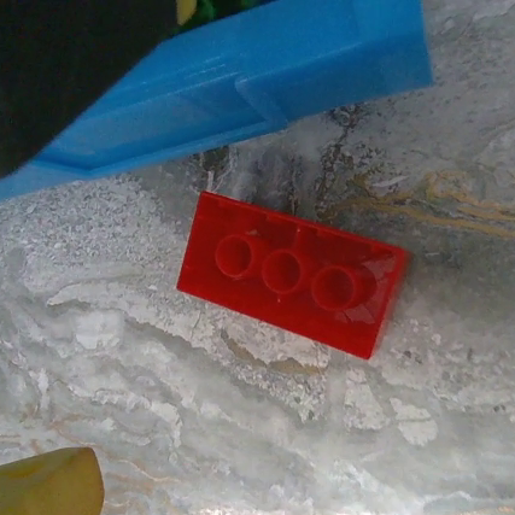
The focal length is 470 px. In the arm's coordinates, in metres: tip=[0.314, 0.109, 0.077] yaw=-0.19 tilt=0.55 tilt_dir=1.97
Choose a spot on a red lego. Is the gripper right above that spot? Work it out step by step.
Red lego: pixel (293, 274)
Spot straight below the gripper: (376, 400)
Offset right in the image ≈ -0.019 m
Offset up in the image ≈ 0.040 m
Image right, in the arm's axes = (cos(yaw), sin(yaw)) = (cos(-0.19), sin(-0.19)) = (0.982, -0.189)
Image up, in the arm's axes = (-sin(yaw), cos(yaw)) = (0.189, 0.982)
Move = offset right · image right + offset up · image up = -0.019 · (0.982, -0.189) + 0.040 · (0.189, 0.982) = (-0.011, 0.043) m
New position = tip + move = (0.314, 0.109) + (-0.011, 0.043) = (0.303, 0.152) m
Distance to move = √((-0.011)² + 0.043²) = 0.044 m
Lined up (within 0.02 m)? 0.044 ≥ 0.02, so no
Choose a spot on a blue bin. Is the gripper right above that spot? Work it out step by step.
Blue bin: pixel (271, 66)
Spot straight below the gripper: (376, 400)
Offset right in the image ≈ -0.009 m
Offset up in the image ≈ 0.084 m
Image right, in the arm's axes = (cos(yaw), sin(yaw)) = (cos(-0.19), sin(-0.19)) = (0.982, -0.189)
Image up, in the arm's axes = (-sin(yaw), cos(yaw)) = (0.189, 0.982)
Move = offset right · image right + offset up · image up = -0.009 · (0.982, -0.189) + 0.084 · (0.189, 0.982) = (0.007, 0.084) m
New position = tip + move = (0.314, 0.109) + (0.007, 0.084) = (0.321, 0.193) m
Distance to move = √(0.007² + 0.084²) = 0.084 m
Lined up (within 0.02 m)? 0.084 ≥ 0.02, so no
